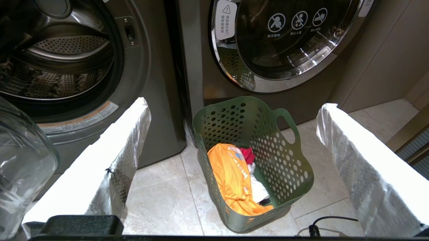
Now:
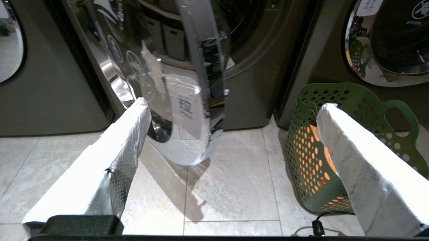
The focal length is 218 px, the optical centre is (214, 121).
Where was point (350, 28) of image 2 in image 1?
[217, 51]
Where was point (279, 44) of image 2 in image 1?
[155, 78]
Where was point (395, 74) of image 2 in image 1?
[276, 81]
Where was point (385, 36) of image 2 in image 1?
[255, 51]
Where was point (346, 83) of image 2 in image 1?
[238, 97]
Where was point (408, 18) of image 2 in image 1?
[267, 33]
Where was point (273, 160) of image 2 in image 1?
[195, 186]
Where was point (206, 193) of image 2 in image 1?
out of view
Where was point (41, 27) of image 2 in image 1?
out of view
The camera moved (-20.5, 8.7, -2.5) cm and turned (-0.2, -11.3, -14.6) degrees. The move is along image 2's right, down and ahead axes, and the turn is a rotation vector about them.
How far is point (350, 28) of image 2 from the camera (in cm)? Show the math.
Match in image 1: (217, 51)
Lens distortion: small
Without the rotation = (217, 51) rotated by (0.2, 11.3, 14.6) degrees = (279, 57)
Disparity in x = 279 - 350 = -71 px
Pixels from centre = 279 - 214 = 65 px
Depth = (focal length * move right - pixels from centre * move ahead) / disparity = (218 * (-20.5) - 65 * (-2.5)) / (-71) = (-4469 - (-162.5)) / (-71) = -4306.5 / (-71) = 60.7 cm
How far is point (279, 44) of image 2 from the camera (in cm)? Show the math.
Match in image 1: (155, 78)
Lens distortion: small
Without the rotation = (155, 78) rotated by (0.2, 11.3, 14.6) degrees = (211, 71)
Disparity in x = 211 - 279 = -68 px
Pixels from centre = 211 - 214 = -3 px
Depth = (focal length * move right - pixels from centre * move ahead) / disparity = (218 * (-20.5) - (-3) * (-2.5)) / (-68) = (-4469 - 7.5) / (-68) = -4476.5 / (-68) = 65.8 cm
